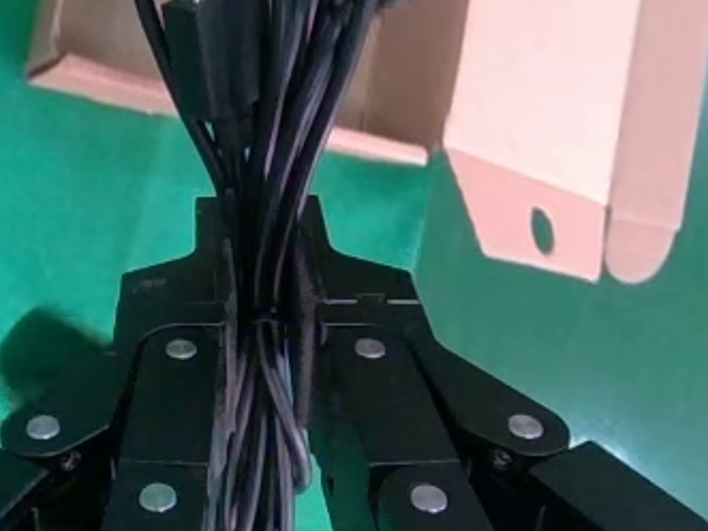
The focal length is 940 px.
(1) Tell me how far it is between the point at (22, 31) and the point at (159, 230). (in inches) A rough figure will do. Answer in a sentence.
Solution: I get 4 inches.
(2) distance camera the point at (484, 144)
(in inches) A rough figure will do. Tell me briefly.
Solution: 19 inches from the camera.
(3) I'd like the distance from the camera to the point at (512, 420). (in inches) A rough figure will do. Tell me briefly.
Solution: Maybe 4 inches.
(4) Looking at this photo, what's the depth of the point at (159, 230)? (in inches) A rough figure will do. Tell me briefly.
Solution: Looks like 16 inches.
